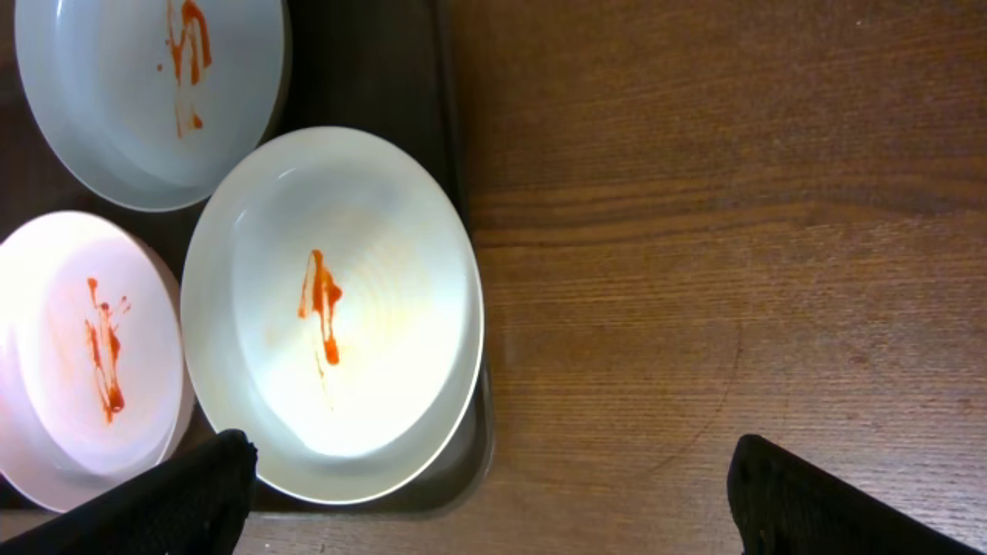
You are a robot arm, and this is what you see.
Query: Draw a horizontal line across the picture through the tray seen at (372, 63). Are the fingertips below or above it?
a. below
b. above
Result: a.
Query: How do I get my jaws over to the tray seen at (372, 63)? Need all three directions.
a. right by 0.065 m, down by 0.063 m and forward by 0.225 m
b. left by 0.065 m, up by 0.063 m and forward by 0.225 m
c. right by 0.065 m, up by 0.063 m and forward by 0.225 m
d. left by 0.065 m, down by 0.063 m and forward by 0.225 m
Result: b.
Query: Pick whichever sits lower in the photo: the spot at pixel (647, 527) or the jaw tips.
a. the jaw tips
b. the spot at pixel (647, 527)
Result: b.
